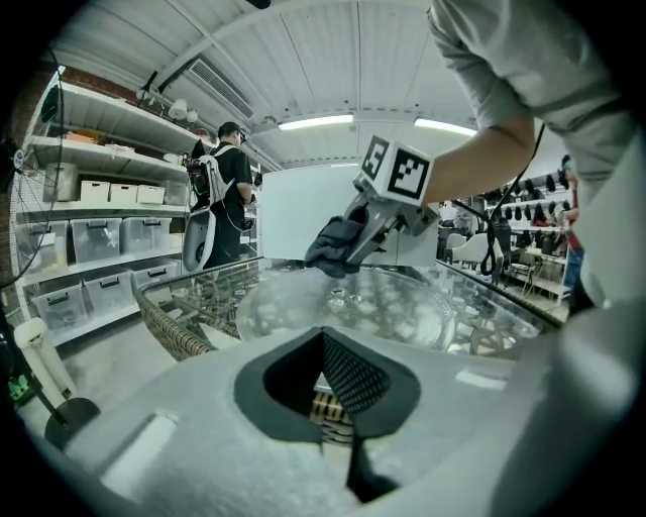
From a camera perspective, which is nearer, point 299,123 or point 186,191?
point 186,191

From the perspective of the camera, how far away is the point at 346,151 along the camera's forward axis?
3598 mm

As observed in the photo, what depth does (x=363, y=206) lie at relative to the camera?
0.782 ft

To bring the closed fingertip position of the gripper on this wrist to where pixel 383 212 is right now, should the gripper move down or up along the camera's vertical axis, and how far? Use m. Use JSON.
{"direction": "up", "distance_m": 0.111}

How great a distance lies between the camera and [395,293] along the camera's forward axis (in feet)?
0.688

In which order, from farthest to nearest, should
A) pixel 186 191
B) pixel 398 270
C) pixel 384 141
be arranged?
pixel 186 191
pixel 398 270
pixel 384 141

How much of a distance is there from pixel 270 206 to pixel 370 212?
296 millimetres

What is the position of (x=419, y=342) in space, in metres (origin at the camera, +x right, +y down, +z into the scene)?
(0.091, 0.083, 0.118)

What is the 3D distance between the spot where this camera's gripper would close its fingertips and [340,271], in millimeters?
132

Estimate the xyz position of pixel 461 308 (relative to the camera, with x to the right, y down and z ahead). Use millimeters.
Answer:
(205, 80, 173)

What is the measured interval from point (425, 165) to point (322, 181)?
25.7cm

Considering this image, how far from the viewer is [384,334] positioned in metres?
0.140

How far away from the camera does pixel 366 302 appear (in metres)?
0.200

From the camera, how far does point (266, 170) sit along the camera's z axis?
12.475ft

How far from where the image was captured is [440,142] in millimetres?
2483

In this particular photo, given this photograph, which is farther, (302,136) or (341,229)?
(302,136)

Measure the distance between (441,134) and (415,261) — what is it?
12.681 ft

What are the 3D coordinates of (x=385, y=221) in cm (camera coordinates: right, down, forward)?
(8.3, -4.4, 19.4)

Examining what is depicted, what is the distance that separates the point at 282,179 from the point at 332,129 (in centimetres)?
332.1

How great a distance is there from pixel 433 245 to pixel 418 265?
59mm

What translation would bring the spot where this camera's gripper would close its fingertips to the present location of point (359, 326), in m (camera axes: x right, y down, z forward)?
(0.033, 0.026, 0.047)

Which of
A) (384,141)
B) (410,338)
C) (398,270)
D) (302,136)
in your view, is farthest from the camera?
(302,136)

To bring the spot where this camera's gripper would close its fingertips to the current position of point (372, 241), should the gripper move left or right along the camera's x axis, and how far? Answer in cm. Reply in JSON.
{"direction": "right", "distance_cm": 6.4}

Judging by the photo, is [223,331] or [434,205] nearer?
[223,331]

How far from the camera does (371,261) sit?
1.171 ft

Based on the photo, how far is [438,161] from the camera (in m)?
0.157

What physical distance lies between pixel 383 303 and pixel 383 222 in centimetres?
10.9
